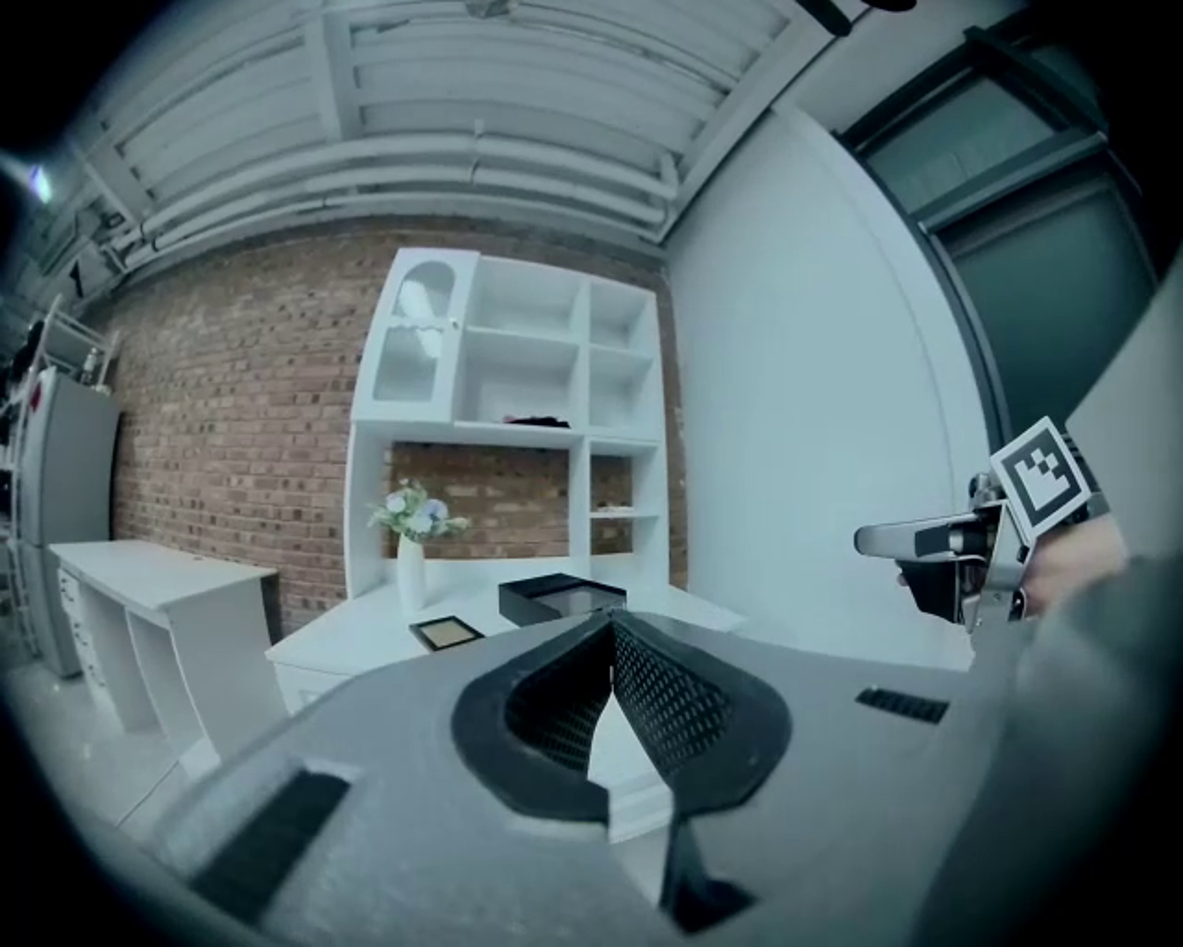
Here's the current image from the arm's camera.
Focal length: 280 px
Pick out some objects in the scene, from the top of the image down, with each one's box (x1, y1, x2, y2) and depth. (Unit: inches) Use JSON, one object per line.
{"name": "white flower vase", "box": [396, 536, 425, 612], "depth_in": 23.6}
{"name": "black box", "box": [499, 573, 627, 627], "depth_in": 24.5}
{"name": "black picture frame", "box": [499, 573, 627, 627], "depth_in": 22.2}

